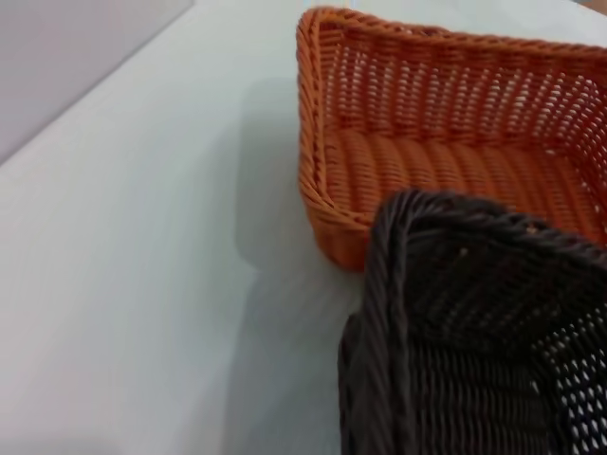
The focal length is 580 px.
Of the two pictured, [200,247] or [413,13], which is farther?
[413,13]

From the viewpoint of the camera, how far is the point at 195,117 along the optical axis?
1.614 feet

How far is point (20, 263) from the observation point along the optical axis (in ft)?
1.250

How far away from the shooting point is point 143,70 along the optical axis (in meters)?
0.511

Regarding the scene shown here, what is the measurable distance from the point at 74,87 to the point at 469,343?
0.347 m

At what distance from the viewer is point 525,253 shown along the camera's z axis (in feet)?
1.073

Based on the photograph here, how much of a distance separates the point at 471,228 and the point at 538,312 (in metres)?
0.087

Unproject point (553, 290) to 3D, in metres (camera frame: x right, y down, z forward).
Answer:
(0.152, 0.036, 0.345)

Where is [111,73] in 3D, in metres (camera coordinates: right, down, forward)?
(-0.156, -0.131, 0.488)

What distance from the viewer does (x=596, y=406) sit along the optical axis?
1.134ft

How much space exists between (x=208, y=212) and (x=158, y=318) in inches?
3.66

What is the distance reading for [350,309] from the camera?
0.406 m

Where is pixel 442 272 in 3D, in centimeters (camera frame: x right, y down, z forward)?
(8.7, 2.6, 34.7)

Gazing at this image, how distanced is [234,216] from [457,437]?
0.708ft

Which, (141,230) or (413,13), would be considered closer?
(141,230)

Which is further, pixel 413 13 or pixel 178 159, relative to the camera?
pixel 413 13

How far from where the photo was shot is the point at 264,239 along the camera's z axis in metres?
0.430

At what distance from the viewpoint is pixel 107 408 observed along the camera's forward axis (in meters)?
0.341

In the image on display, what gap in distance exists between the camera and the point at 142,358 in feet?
1.185

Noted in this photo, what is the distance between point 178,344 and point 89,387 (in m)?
0.057
